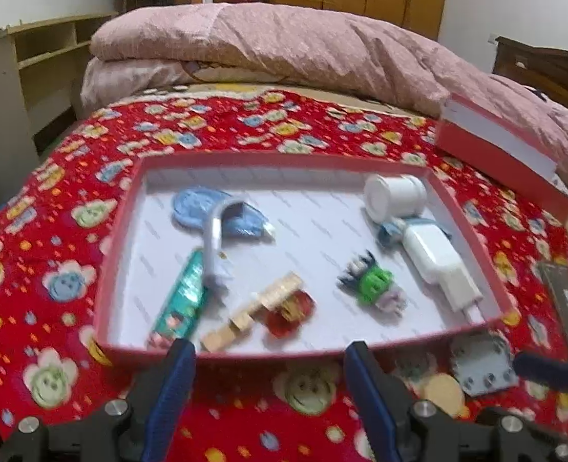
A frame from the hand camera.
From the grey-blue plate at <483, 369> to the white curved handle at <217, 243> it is 8.2 in.
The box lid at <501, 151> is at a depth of 15.3 in.
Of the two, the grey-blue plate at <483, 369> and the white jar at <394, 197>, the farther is the white jar.
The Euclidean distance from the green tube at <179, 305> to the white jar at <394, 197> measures 7.1 in.
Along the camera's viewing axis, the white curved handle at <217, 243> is 7.5 in out.
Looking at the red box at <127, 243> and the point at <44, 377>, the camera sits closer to the point at <44, 377>.
